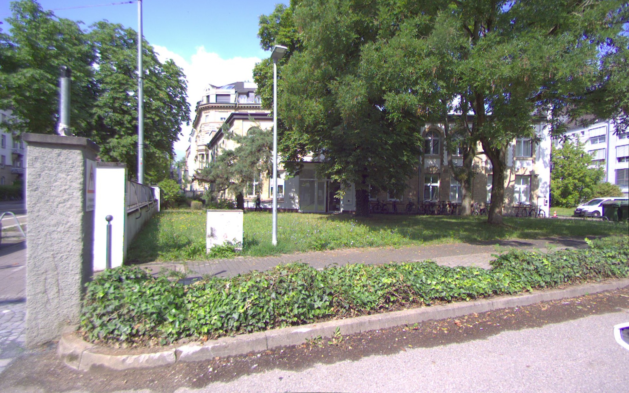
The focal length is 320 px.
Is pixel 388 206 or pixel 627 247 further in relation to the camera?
pixel 388 206

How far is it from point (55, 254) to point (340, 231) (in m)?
6.97

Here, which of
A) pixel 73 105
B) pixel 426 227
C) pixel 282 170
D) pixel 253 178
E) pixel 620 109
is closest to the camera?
pixel 620 109

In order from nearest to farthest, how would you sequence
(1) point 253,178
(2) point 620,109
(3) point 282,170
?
(2) point 620,109 → (1) point 253,178 → (3) point 282,170

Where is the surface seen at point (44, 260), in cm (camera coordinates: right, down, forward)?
(-558, 120, 659)

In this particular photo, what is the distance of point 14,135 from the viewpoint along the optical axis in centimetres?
5938

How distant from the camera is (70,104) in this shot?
44.2ft

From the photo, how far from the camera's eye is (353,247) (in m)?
8.49

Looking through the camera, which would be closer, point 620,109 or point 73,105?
point 620,109

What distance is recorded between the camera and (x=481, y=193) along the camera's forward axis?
26144mm

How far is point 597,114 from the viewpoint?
32.3ft

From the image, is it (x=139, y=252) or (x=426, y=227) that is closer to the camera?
(x=139, y=252)

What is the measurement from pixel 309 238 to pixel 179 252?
3247 mm

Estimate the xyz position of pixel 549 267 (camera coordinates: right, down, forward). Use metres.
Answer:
(3.80, 1.07, 5.26)

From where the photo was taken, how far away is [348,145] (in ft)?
45.2

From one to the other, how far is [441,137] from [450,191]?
4305mm

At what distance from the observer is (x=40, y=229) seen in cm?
1185

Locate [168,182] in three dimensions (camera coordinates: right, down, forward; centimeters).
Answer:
(-1223, -127, 2652)

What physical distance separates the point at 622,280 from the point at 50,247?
1227cm

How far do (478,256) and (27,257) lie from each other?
985cm

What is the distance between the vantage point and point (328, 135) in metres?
13.6

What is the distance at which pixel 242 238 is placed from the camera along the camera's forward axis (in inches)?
297

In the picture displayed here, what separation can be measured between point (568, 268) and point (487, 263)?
1506 mm
